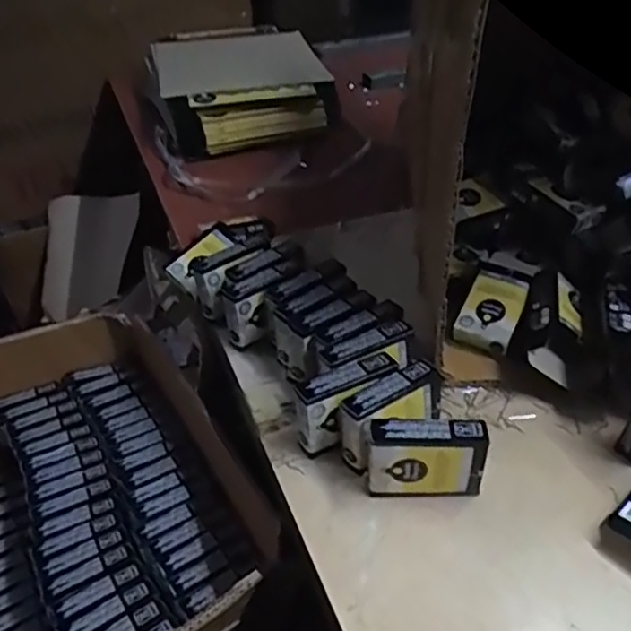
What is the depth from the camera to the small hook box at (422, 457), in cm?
41.1
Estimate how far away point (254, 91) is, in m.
0.910
